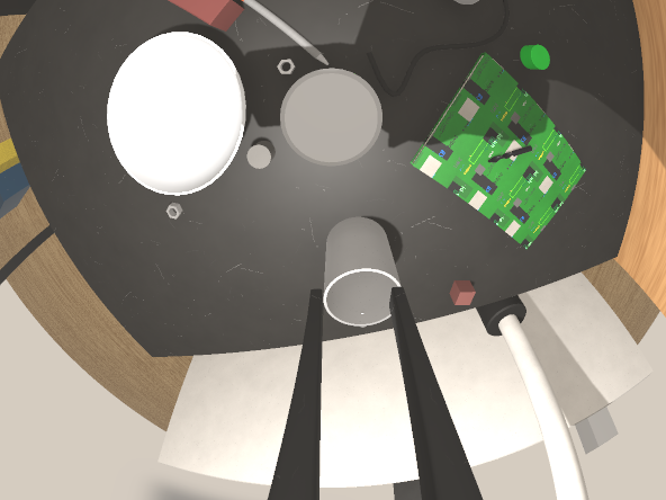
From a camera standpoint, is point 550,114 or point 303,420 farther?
point 550,114

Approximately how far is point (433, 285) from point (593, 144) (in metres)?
0.355

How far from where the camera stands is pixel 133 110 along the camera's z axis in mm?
239

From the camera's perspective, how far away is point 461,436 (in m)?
0.372

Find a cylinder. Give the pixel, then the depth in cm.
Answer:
(261,154), 27.5 cm

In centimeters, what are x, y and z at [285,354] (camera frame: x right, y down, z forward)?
(-12.3, 26.7, 66.1)

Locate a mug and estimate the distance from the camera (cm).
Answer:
(359, 288), 34.8 cm

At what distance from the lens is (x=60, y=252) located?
1.420 metres

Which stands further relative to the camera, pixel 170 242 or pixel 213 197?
pixel 170 242

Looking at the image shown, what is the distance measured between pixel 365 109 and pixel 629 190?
1.813ft

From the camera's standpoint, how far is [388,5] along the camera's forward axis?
20.0cm

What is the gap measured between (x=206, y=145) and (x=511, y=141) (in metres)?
0.368

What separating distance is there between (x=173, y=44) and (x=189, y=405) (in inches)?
30.23

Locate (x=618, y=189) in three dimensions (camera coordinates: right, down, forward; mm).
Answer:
(515, -111, 290)

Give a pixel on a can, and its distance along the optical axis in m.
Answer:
(331,117), 0.176 m

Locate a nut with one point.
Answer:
(281,63)

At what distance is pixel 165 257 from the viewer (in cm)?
38.1

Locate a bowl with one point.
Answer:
[177,113]

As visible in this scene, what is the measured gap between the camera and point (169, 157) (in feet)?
0.929

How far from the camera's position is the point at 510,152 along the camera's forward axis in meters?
0.269

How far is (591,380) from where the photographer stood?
0.328m

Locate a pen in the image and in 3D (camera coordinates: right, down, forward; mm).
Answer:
[281,26], at (-52, -227, 209)

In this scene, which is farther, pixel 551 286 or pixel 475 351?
pixel 551 286
